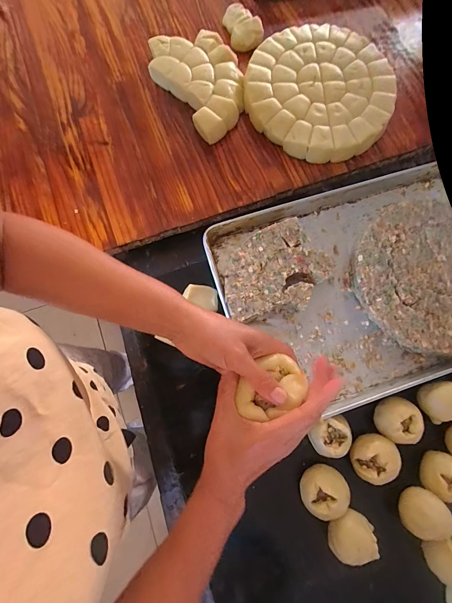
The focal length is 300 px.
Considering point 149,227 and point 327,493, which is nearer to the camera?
point 327,493

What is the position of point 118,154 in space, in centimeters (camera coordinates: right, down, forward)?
(-22.9, -31.5, 64.1)

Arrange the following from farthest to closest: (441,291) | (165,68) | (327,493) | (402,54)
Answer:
(402,54)
(165,68)
(441,291)
(327,493)

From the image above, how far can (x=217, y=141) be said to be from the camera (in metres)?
0.657

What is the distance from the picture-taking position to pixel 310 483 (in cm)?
49.7

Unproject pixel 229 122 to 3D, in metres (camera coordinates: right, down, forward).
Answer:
(0.007, -0.383, 0.641)

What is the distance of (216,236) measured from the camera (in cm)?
61.4

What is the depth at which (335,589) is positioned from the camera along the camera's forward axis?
50.0cm

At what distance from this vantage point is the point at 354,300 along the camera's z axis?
61.8 cm

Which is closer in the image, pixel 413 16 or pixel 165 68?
pixel 165 68

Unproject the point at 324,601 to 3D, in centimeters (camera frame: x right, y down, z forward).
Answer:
(16.3, 49.4, 49.5)

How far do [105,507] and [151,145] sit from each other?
25.64 inches

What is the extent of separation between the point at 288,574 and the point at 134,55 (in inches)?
44.16

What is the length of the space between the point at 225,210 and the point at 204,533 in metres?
0.530

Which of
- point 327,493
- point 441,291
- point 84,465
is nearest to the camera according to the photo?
point 84,465

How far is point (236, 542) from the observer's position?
51.7 cm

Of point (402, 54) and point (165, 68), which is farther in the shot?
point (402, 54)

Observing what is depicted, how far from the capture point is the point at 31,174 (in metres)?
0.629

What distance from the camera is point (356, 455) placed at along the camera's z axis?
51.7 centimetres

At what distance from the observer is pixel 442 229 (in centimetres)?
59.9

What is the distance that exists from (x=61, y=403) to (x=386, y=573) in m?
0.606

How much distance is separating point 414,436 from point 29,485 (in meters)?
0.561

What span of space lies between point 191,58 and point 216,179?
11.38 inches
